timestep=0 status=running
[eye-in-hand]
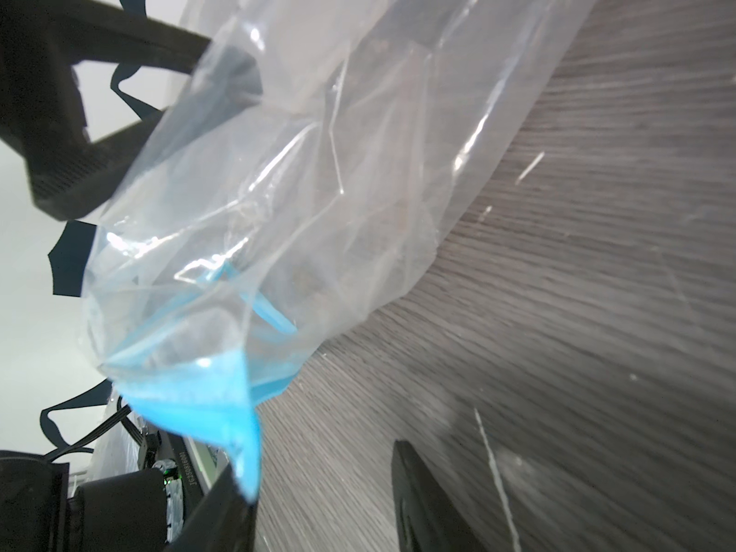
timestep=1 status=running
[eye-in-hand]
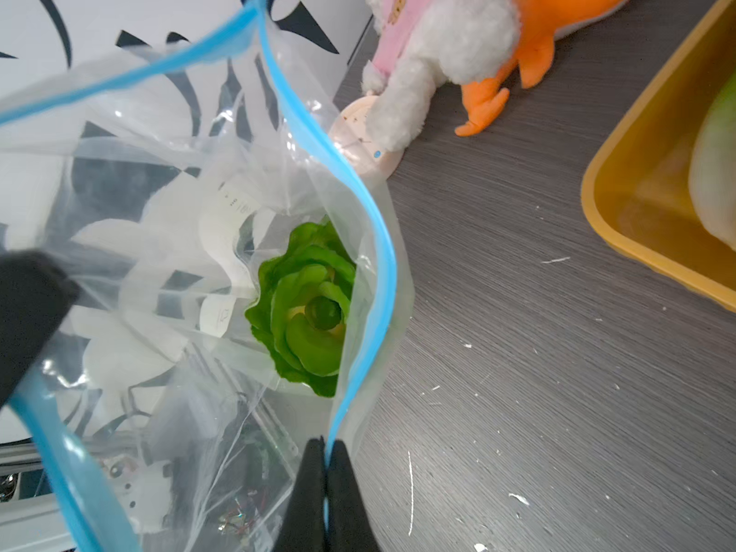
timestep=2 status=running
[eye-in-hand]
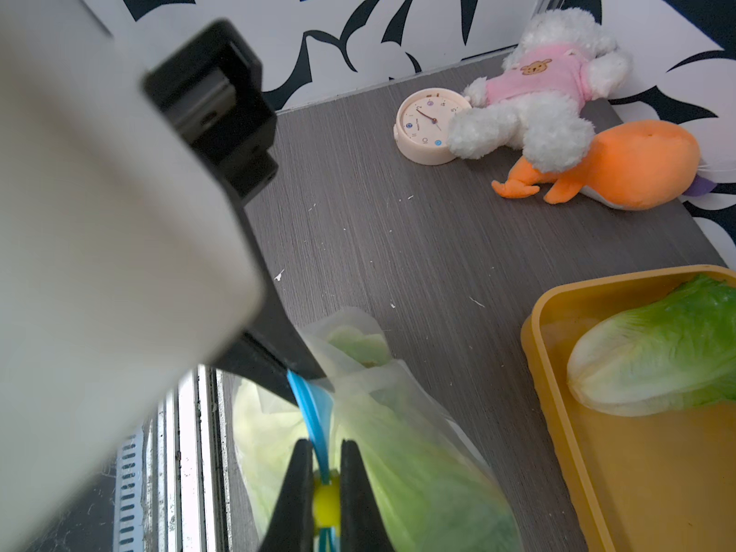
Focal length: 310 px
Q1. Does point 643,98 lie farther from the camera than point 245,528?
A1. Yes.

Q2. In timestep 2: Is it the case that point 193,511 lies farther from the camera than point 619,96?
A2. No.

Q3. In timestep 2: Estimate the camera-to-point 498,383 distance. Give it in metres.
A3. 0.414 m.

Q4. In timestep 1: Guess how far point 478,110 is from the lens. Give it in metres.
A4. 0.360 m.

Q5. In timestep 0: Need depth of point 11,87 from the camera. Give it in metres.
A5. 0.077 m.

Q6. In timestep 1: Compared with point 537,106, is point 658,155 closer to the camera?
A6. Yes.

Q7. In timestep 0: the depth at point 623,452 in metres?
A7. 0.080 m.

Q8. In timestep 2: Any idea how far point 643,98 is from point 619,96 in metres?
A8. 0.038 m.

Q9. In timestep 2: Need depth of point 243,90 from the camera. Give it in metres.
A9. 0.089 m.

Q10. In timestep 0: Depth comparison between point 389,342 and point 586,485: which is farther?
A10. Point 389,342.

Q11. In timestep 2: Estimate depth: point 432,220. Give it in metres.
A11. 0.500 m.

